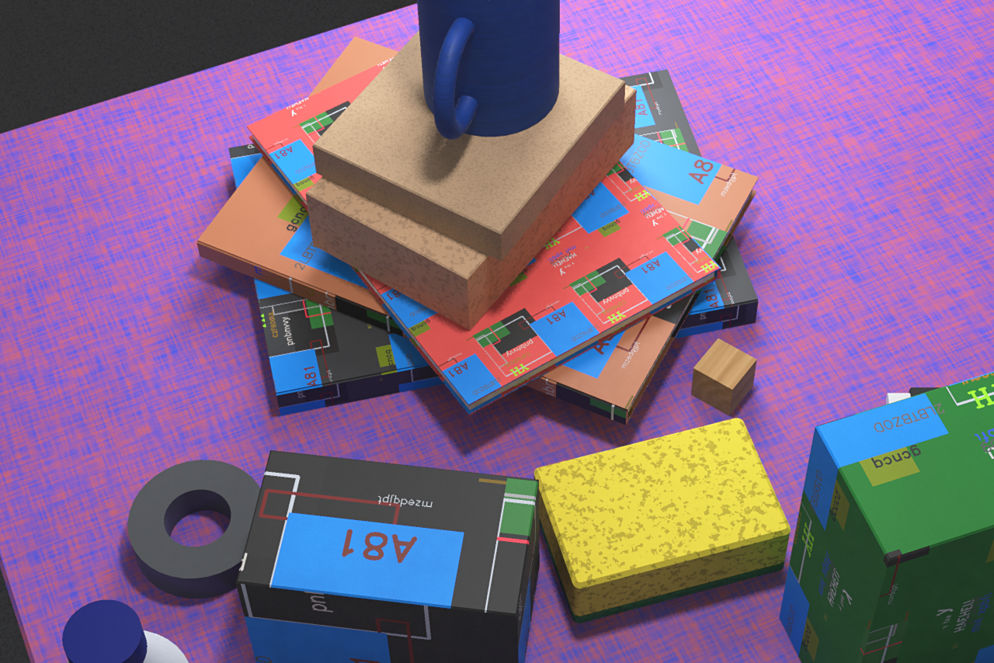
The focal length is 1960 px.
Determine whether pixel (x=72, y=21) or the box located at (x=389, y=564) is closer to the camera.
=> It looks like the box located at (x=389, y=564) is nearer.
Can you tell how far pixel (x=429, y=282) is from the camera?
=> Its depth is about 0.958 meters.
What is the distance between pixel (x=72, y=21) and the box located at (x=389, y=564), measured point to point?
=> Close to 1.768 meters.
